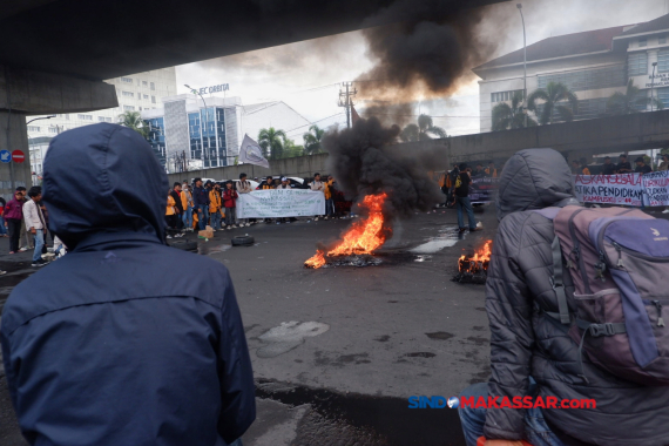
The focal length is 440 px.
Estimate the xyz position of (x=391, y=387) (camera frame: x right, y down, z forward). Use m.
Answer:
(0.47, 1.36, 3.58)

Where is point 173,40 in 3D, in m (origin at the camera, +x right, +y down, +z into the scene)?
(-4.42, -4.99, 12.01)

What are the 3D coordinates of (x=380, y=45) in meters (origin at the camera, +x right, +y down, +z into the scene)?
(1.16, -4.47, 11.11)

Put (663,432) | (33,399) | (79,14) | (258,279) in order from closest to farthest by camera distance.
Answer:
(33,399)
(663,432)
(258,279)
(79,14)

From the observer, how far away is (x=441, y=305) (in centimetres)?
580

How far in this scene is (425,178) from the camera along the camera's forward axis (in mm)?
10953

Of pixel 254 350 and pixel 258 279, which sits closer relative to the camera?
pixel 254 350

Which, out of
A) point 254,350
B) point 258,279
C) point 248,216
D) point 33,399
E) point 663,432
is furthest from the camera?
point 248,216

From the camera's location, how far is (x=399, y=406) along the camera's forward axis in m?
3.30

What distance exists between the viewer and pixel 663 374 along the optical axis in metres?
1.20

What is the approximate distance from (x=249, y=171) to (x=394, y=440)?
3114 cm

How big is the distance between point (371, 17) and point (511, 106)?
4107mm

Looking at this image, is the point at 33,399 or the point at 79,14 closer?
the point at 33,399

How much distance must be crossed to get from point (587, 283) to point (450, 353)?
3.08 metres

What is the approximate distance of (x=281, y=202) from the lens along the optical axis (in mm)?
17526

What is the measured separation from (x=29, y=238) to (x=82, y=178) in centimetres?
1531

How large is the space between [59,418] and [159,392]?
260 millimetres

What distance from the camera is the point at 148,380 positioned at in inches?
44.3

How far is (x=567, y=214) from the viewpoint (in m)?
1.48

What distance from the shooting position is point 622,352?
1.24 metres

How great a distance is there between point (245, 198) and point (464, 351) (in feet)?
46.3

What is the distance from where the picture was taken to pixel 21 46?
11308mm

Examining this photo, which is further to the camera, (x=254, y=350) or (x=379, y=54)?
(x=379, y=54)
